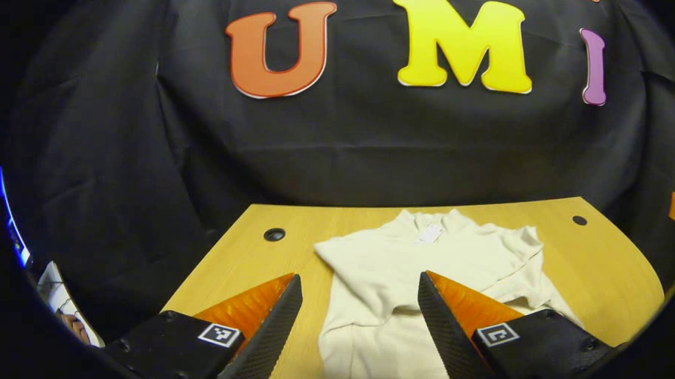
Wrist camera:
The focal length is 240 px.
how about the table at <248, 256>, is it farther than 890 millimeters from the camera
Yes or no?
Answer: No
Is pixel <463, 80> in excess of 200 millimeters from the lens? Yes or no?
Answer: Yes
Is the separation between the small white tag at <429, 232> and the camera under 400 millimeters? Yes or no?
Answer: No
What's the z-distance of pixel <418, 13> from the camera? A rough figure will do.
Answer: 331 millimeters
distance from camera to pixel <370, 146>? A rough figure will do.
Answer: 508 millimeters
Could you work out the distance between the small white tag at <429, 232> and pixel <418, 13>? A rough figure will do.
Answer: 555 millimeters
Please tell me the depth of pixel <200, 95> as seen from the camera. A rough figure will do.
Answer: 476 millimeters
